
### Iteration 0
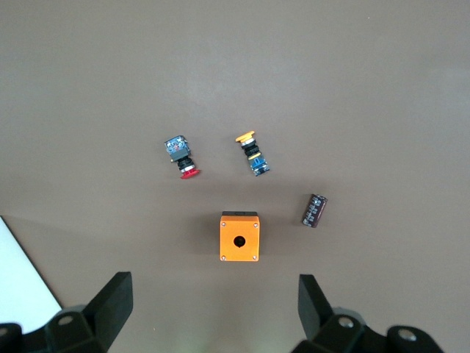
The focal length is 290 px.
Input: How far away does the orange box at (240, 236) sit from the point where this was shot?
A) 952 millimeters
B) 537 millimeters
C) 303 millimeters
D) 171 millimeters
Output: B)
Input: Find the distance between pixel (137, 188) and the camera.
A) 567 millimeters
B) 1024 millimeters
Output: A)
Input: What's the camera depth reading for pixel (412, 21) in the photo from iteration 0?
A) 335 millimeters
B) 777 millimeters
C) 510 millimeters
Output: C)
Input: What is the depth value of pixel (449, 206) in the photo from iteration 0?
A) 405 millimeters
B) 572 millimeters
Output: B)

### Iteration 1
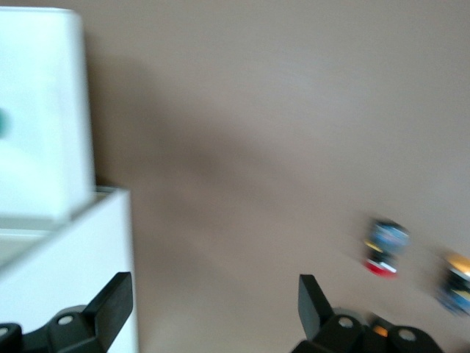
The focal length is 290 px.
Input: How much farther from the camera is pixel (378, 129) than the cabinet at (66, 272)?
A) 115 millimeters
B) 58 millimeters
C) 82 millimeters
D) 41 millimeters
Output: B)
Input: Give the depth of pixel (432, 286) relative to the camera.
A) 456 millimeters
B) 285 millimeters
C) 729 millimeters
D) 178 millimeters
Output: A)

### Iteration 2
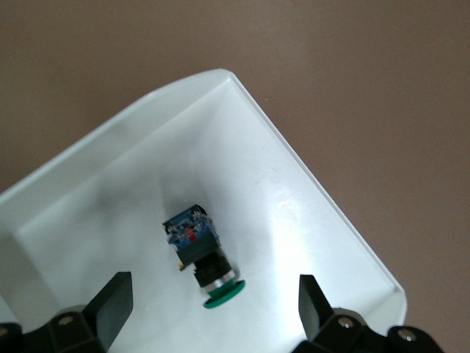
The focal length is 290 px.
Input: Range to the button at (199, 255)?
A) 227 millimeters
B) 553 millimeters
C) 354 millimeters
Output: A)
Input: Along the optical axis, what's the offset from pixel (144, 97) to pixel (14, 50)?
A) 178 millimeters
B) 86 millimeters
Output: B)
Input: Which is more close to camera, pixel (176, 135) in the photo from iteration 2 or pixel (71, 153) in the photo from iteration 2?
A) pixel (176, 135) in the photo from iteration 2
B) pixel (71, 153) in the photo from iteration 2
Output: B)
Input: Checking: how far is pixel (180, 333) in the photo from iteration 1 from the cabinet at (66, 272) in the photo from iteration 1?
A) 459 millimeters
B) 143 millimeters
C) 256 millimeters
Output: C)
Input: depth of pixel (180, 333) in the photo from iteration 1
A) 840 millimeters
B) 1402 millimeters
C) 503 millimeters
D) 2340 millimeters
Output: C)
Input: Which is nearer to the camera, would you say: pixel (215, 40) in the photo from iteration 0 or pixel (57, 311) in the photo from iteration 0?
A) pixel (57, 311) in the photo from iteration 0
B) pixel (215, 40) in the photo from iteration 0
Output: B)
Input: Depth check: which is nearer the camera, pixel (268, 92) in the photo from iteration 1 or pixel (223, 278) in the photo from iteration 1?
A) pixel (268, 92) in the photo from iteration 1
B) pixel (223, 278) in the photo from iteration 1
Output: A)
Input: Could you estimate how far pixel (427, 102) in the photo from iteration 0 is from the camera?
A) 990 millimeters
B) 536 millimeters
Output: B)
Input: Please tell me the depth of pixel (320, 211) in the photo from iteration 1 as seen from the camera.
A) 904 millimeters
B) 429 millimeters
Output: B)
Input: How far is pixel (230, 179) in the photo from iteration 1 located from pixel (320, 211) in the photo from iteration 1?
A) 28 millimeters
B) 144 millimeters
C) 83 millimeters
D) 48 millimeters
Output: B)
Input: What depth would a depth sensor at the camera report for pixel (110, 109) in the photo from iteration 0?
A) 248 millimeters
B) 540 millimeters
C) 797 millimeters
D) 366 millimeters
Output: B)
